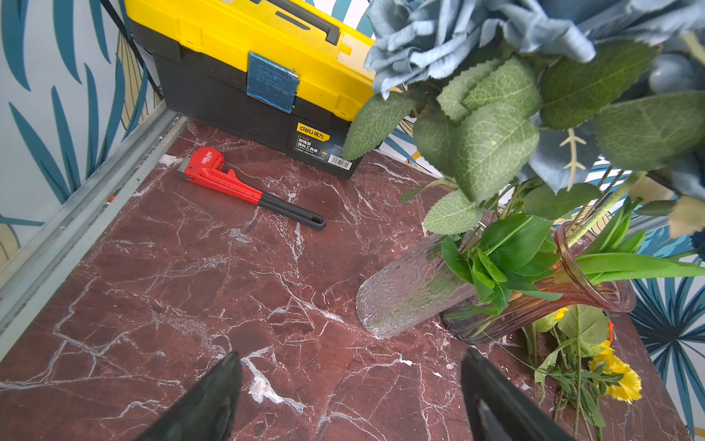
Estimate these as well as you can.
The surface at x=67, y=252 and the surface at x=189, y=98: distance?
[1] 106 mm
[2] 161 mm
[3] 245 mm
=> [3] 245 mm
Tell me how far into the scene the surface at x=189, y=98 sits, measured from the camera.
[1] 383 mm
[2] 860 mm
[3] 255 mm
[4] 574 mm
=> [1] 383 mm
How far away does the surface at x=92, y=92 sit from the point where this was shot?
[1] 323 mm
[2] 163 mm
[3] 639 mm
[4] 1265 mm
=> [1] 323 mm
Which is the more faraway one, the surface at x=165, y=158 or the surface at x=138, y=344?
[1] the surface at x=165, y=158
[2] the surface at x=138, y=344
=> [1] the surface at x=165, y=158
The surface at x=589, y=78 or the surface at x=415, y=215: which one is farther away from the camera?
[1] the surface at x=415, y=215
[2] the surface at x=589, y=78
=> [1] the surface at x=415, y=215
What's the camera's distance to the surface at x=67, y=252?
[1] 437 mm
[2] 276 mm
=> [2] 276 mm
